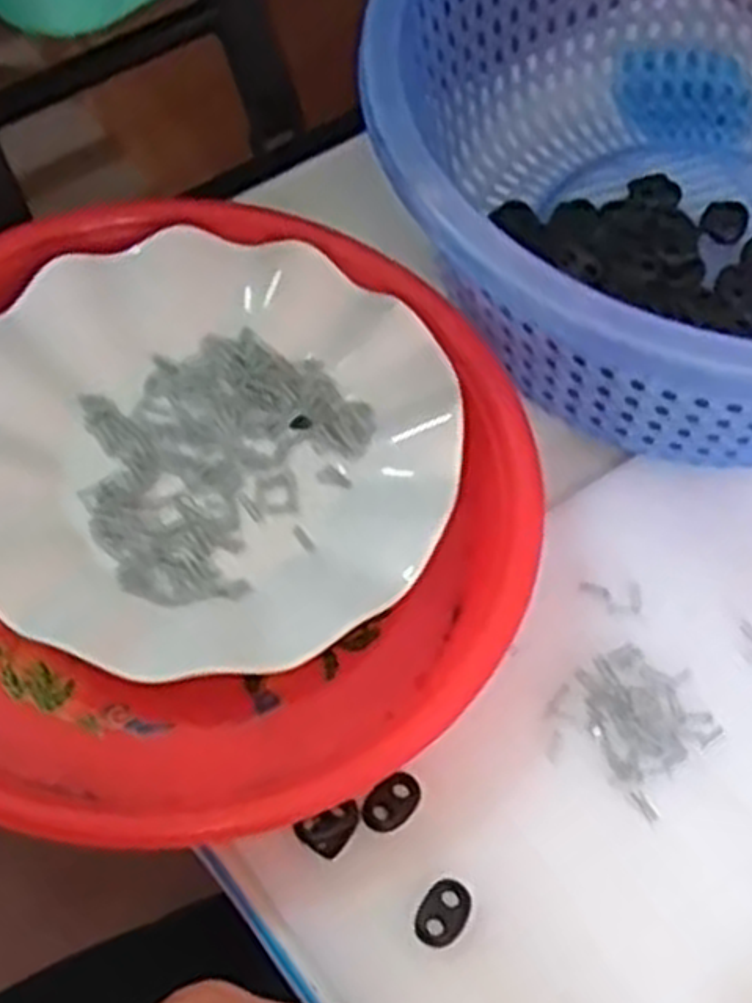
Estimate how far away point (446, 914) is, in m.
0.371
